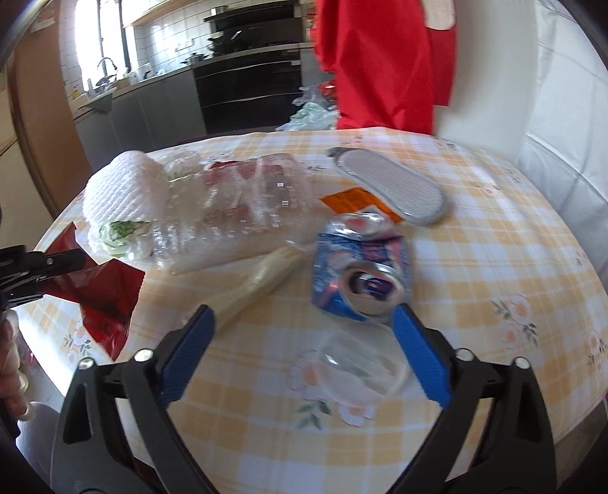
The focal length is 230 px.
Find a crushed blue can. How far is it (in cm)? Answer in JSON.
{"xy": [361, 269], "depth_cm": 17.5}
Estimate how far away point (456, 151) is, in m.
0.395
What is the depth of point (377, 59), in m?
0.342
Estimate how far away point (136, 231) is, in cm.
22.0
